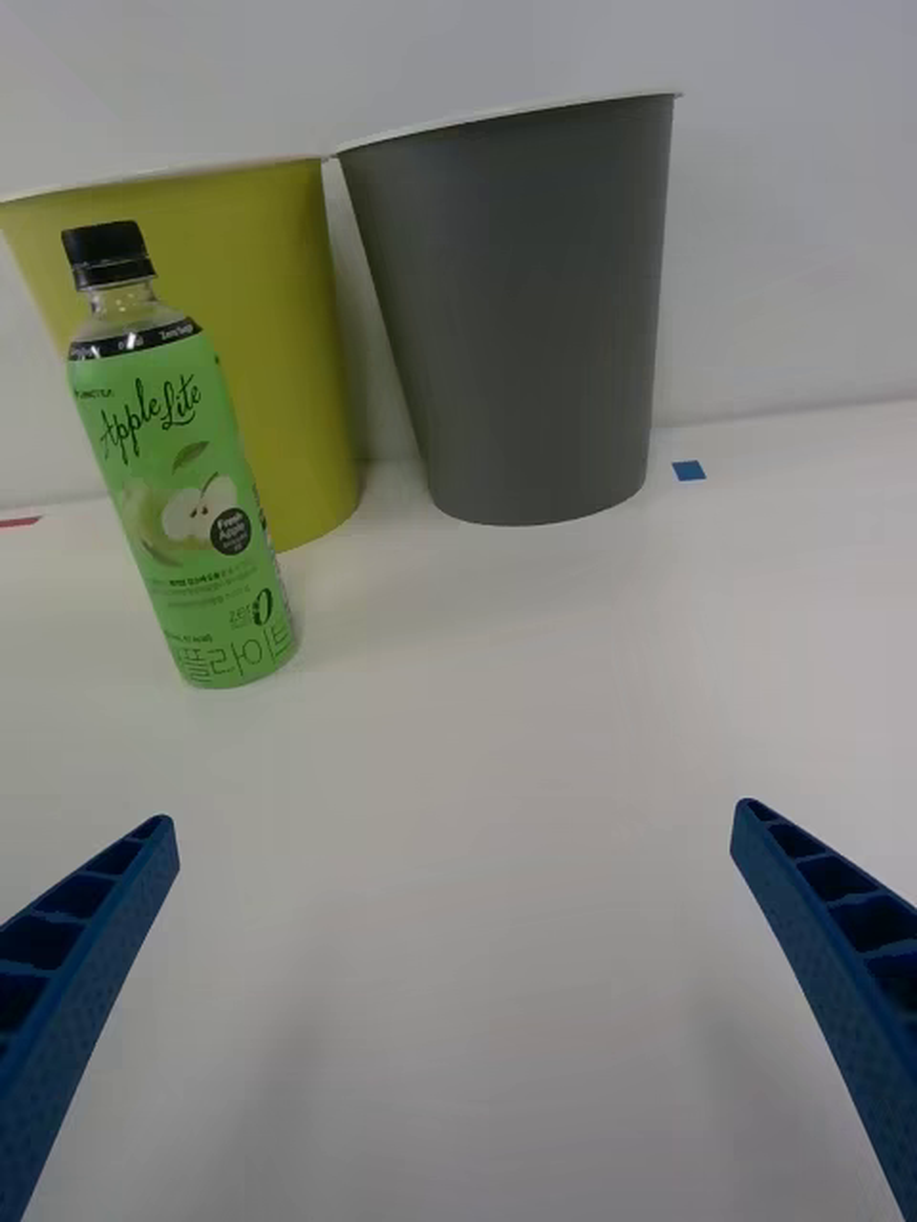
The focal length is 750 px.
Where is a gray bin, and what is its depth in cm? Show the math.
Pixel: (520, 298)
Edges: (505, 115), (580, 515)
Apparent span = sqrt((580 - 505)^2 + (515 - 115)^2) = 407 px
Physical span: about 22.8 cm
Depth = focal length * physical span / apparent span = 750 * 22.8 / 407 = 42.0 cm
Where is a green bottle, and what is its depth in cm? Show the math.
Pixel: (153, 405)
Edges: (95, 226), (247, 681)
Apparent span = sqrt((247 - 95)^2 + (681 - 226)^2) = 480 px
Physical span: about 20.4 cm
Depth = focal length * physical span / apparent span = 750 * 20.4 / 480 = 31.9 cm
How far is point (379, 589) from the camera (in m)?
0.443
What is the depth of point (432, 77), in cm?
50.4
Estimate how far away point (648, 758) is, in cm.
28.8
